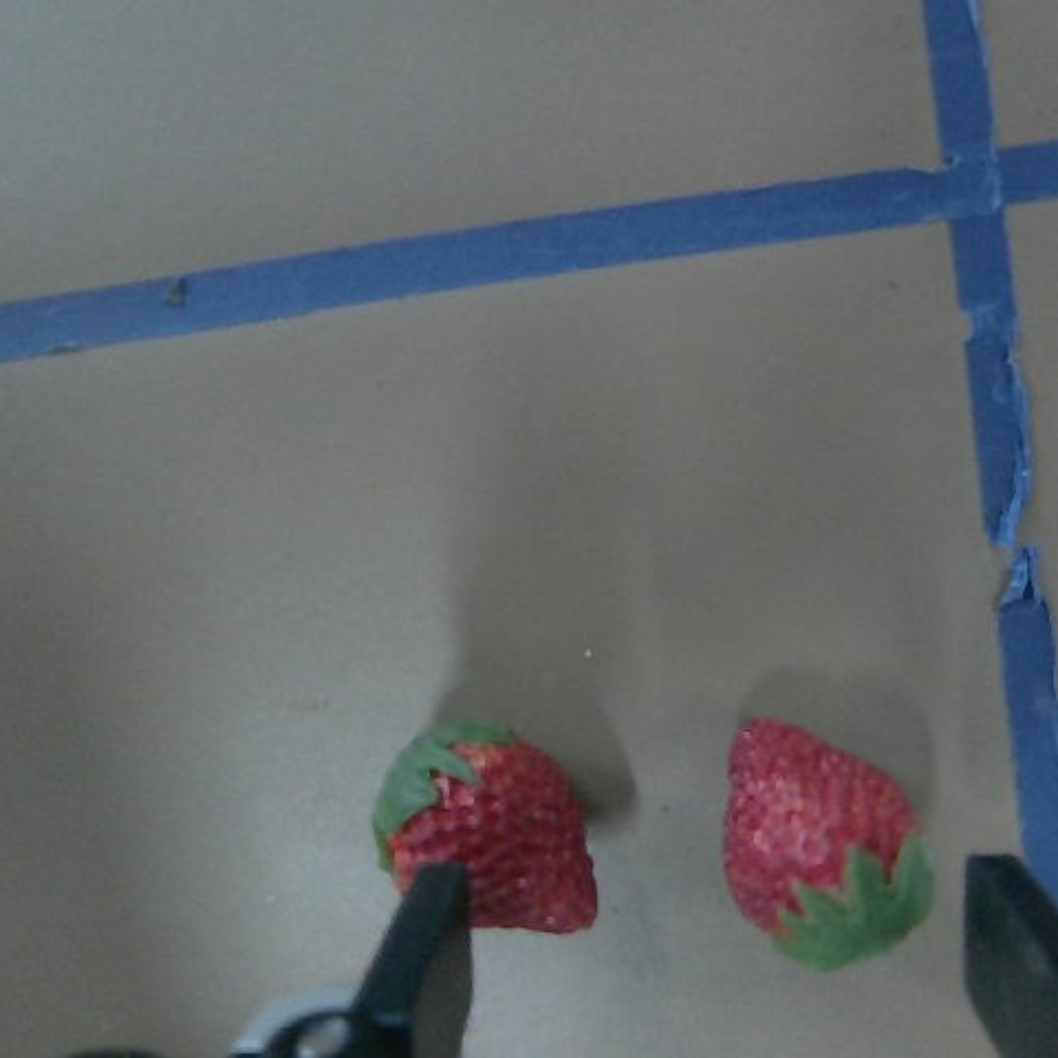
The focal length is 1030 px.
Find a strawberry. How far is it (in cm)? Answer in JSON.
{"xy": [472, 799], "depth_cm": 15.5}
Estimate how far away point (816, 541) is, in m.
0.179
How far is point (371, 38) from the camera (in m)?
0.174
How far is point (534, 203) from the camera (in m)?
0.176
